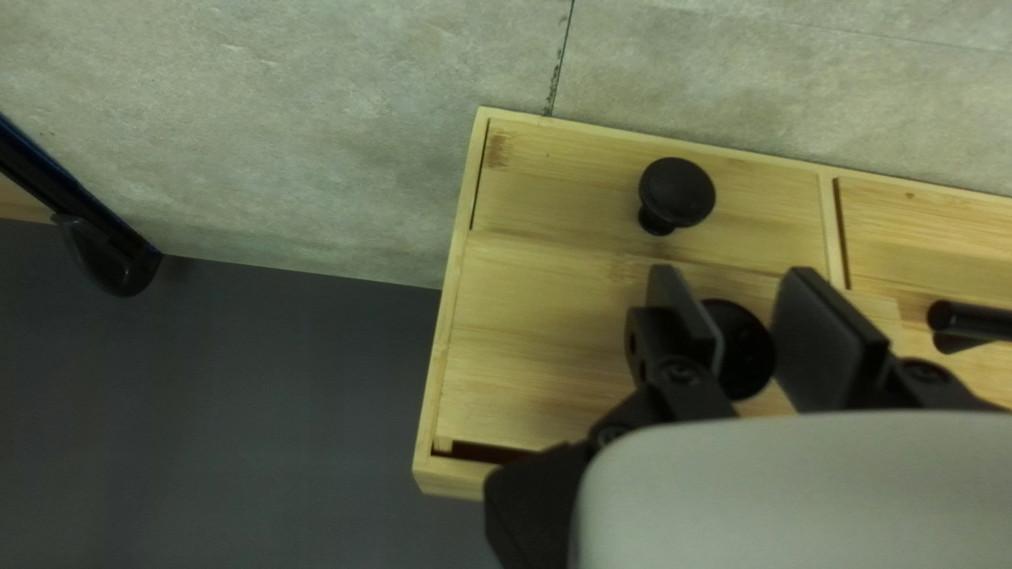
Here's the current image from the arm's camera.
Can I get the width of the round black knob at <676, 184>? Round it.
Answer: 3 cm
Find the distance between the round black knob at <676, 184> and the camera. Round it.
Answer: 21 cm
